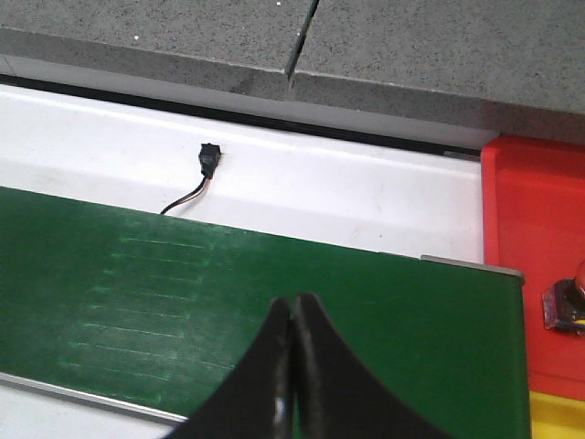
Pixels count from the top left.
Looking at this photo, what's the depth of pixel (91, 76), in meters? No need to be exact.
0.54 meters
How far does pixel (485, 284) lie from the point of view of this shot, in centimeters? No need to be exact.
35 centimeters
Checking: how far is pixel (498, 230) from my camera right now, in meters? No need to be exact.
0.42 meters
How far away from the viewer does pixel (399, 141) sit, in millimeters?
518 millimeters
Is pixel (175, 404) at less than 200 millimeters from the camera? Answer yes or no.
No
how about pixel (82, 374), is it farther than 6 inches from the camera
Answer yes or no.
Yes
